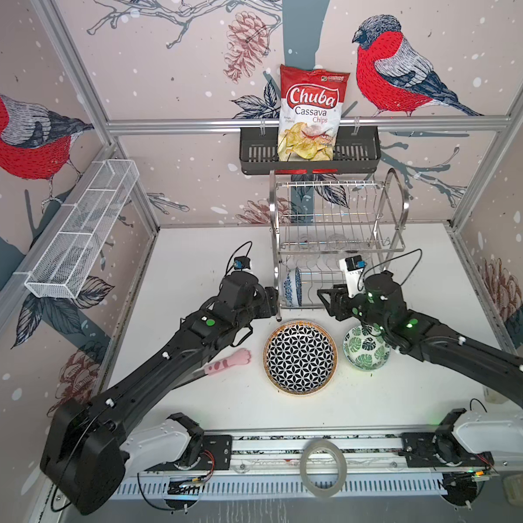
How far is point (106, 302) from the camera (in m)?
0.971
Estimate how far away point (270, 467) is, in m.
0.732
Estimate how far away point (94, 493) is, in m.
0.396
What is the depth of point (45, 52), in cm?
77.1
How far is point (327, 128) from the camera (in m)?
0.877
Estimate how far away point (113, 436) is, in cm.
39.5
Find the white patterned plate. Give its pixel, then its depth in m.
(300, 357), 0.877 m
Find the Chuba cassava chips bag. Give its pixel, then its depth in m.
(311, 101), 0.843 m
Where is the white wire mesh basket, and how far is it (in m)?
(60, 273), 0.706 m
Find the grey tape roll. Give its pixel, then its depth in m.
(335, 489), 0.663 m
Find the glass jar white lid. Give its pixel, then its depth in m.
(521, 490), 0.647 m
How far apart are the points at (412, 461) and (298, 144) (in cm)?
84.3
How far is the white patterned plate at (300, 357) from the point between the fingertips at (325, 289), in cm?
21.2
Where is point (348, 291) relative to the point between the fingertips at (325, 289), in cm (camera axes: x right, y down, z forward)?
4.0, -0.7, -10.1
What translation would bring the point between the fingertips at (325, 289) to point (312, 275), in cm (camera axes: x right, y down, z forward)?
-1.9, -2.2, 20.1
